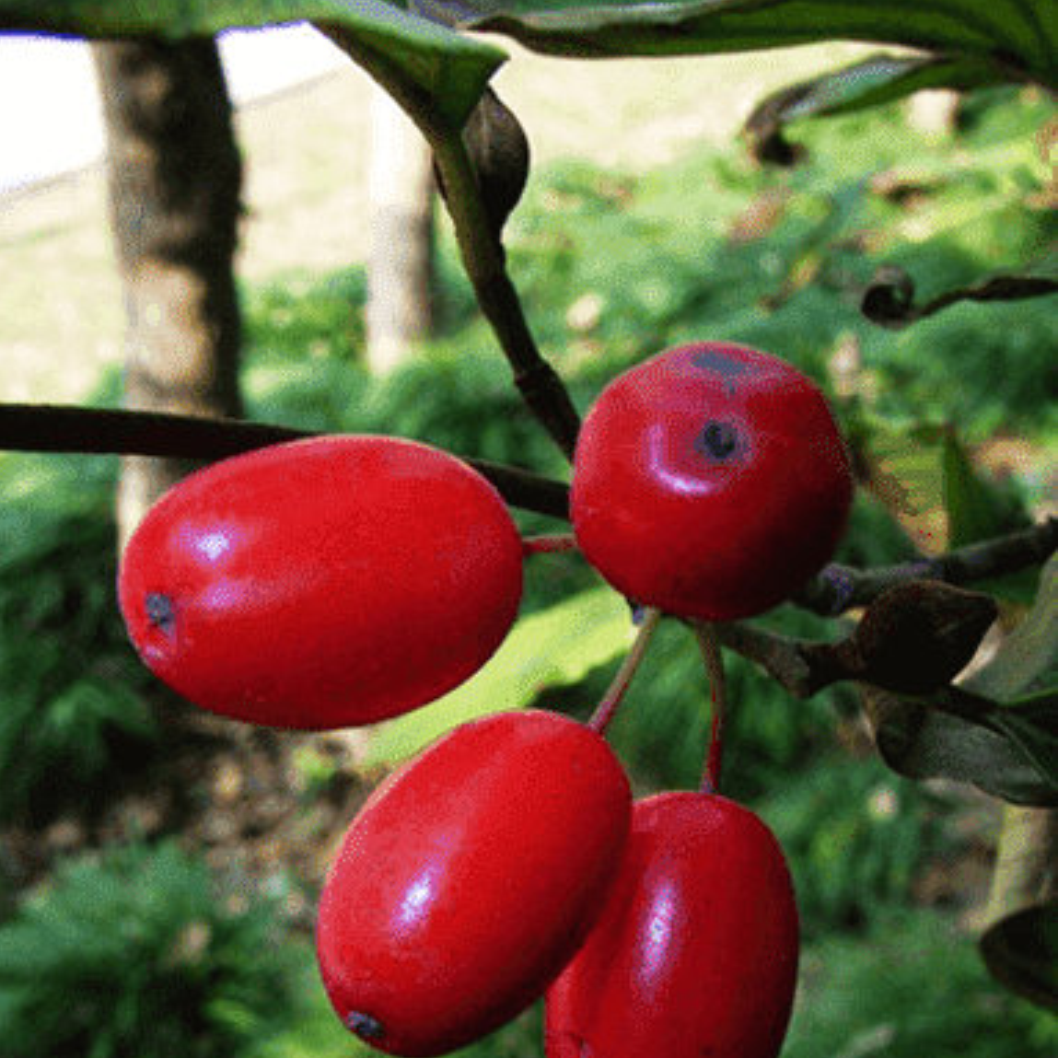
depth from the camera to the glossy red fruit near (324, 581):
7.3 centimetres
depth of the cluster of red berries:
7.4 centimetres
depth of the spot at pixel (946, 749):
8.0 centimetres
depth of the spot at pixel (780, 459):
7.1 centimetres
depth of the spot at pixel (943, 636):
7.2 centimetres
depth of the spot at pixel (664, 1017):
7.6 centimetres
